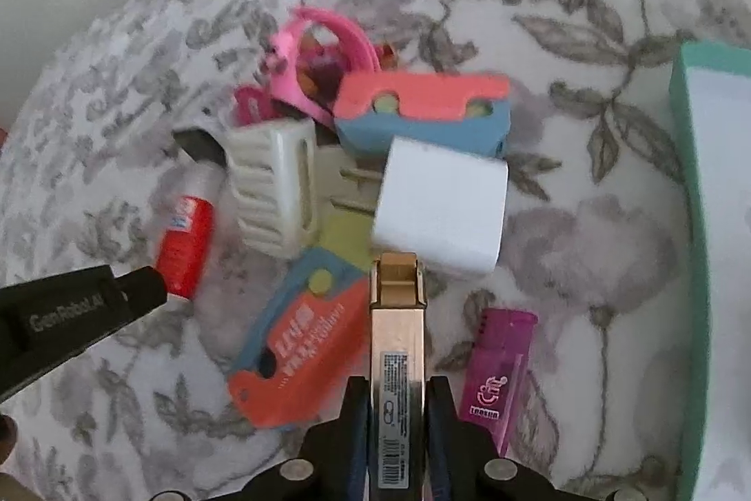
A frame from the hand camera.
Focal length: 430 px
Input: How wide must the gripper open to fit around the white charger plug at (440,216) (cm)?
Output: 4 centimeters wide.
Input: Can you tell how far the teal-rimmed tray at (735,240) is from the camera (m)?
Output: About 0.12 meters.
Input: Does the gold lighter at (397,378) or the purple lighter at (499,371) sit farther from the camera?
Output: The more distant is the purple lighter.
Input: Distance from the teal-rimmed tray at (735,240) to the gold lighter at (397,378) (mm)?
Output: Close to 136 millimeters.
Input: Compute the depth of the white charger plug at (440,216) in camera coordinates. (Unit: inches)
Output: It's about 5 inches away.
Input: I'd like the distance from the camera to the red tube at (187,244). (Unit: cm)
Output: 19 centimeters from the camera.
